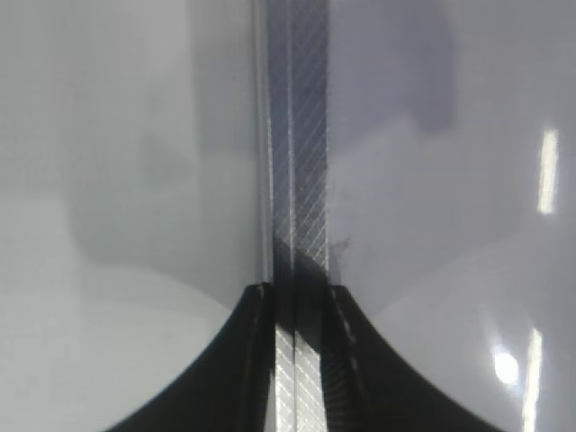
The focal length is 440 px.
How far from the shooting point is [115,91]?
0.356 ft

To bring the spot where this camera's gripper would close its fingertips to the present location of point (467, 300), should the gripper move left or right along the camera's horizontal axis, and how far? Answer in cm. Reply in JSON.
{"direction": "right", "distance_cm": 6.0}

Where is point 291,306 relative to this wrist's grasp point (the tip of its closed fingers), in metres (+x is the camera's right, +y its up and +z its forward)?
(-0.001, 0.001, 0.007)

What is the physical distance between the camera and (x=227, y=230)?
13.0cm

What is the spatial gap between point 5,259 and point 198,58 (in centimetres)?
6.8

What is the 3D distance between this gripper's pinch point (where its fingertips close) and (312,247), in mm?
21

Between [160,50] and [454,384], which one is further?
[454,384]

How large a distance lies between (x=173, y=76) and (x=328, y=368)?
0.260 ft

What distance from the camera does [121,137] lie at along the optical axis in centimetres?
11.1

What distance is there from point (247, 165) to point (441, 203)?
0.065 metres

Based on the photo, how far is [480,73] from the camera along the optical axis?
0.139 m

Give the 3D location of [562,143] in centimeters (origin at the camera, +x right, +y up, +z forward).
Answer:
(9.2, 1.9, 15.0)

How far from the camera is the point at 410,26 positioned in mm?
131

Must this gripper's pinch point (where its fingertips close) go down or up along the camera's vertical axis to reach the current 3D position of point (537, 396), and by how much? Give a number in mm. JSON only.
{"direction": "down", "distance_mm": 42}

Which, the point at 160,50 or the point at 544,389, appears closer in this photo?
the point at 160,50

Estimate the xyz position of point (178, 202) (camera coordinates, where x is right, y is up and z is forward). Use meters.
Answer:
(-0.029, 0.000, 0.119)

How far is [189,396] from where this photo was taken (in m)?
0.070

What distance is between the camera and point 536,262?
157 millimetres

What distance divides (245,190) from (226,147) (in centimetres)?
1.4

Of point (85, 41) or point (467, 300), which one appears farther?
point (467, 300)

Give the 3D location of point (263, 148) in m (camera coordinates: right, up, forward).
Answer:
(-0.007, 0.016, 0.130)

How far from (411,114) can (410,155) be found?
1.2 cm

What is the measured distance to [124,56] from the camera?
0.352 feet

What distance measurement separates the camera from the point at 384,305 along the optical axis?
0.485 feet

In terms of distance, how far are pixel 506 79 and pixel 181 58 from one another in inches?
3.94
